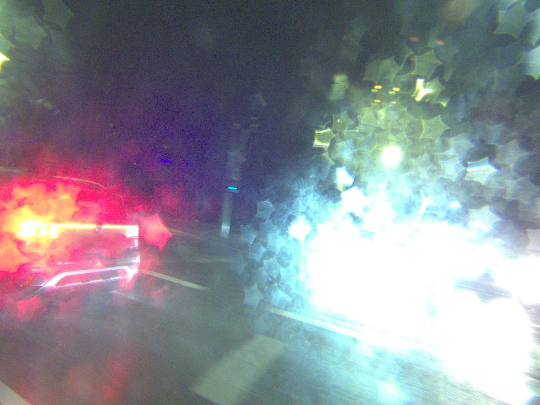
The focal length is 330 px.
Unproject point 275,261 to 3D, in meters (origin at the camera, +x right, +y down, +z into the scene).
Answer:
(0.18, 1.85, 10.83)

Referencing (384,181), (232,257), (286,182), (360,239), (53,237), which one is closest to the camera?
(53,237)

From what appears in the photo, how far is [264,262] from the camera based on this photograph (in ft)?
33.1

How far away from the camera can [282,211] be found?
74.7 meters

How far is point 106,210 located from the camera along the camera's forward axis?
3.81 m

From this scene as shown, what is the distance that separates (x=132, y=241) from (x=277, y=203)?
62833 millimetres

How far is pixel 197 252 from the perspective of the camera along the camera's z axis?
10017mm

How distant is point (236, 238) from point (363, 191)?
62370mm

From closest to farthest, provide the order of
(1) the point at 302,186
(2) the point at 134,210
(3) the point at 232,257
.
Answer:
(2) the point at 134,210 < (3) the point at 232,257 < (1) the point at 302,186

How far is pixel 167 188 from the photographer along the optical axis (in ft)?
234

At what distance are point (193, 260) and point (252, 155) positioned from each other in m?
71.7

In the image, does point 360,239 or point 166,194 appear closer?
point 360,239

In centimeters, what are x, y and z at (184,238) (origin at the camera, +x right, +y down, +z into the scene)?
(-337, 139, 1312)

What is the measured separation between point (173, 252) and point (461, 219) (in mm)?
84185

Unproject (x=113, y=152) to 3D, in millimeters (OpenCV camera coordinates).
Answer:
(-11998, -3728, 25535)

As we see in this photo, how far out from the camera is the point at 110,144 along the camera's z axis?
25.5 metres

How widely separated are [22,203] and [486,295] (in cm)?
1355

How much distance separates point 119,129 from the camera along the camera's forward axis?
84.9 feet

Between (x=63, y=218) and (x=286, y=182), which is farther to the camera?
(x=286, y=182)

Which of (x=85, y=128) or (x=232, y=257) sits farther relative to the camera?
(x=85, y=128)

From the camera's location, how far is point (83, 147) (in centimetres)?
2490

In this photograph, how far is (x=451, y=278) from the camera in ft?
47.4

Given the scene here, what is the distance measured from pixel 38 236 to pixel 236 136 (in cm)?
1400
